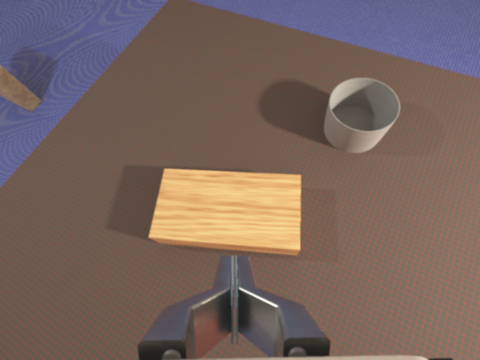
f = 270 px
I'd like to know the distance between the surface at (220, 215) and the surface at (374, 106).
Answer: 34.1 centimeters
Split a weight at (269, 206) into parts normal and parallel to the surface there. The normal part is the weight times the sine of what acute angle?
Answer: 90°
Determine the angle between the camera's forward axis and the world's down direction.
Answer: 24°
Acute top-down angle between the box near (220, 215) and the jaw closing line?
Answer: 7°
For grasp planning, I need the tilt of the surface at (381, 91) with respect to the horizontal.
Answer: 89°
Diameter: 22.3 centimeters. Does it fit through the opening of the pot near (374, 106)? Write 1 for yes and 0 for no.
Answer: 0
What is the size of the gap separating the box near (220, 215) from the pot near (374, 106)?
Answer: 10.1 centimeters
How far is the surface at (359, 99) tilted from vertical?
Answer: 4°
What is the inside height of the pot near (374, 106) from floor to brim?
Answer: 6.9 centimeters
